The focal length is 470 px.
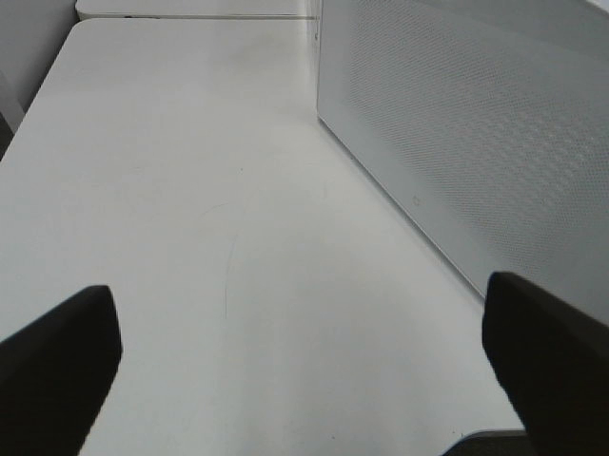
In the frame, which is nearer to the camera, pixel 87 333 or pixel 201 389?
pixel 87 333

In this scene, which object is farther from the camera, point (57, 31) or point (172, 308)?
point (57, 31)

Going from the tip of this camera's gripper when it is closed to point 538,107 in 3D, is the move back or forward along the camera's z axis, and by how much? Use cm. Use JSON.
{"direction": "forward", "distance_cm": 16.1}

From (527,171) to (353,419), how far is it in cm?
20.7

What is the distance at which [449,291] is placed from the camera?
0.40m

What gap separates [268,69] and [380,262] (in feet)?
1.07

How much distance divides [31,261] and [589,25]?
1.458 feet

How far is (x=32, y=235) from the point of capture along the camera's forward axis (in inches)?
17.24

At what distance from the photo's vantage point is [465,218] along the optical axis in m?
0.38

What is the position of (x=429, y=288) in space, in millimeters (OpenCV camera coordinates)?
(109, 70, 406)

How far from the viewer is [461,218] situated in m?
0.38

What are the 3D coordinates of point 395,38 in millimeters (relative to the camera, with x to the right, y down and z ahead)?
(74, -135, 376)

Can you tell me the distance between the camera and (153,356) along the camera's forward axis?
1.187 ft

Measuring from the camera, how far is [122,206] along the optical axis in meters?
0.46

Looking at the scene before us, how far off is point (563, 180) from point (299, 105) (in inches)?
13.62

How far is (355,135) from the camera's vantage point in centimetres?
49.0

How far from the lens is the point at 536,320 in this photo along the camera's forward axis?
0.324 feet

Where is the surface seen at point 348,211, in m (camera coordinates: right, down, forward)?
(0.045, 0.004, 0.462)

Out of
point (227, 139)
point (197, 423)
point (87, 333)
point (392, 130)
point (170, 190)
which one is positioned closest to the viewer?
point (87, 333)

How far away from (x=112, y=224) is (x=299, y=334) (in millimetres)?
209

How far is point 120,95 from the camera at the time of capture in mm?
581

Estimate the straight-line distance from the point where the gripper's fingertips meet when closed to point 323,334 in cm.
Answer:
26.5

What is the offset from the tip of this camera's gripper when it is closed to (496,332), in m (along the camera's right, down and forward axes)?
(0.048, -0.001, -0.005)

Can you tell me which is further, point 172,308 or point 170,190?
point 170,190

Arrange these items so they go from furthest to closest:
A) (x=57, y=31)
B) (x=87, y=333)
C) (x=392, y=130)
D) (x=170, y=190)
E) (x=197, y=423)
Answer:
(x=57, y=31) → (x=170, y=190) → (x=392, y=130) → (x=197, y=423) → (x=87, y=333)

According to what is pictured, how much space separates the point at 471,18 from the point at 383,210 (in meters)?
0.20

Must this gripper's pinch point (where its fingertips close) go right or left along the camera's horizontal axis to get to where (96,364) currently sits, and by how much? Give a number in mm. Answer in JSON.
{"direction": "left", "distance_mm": 47}
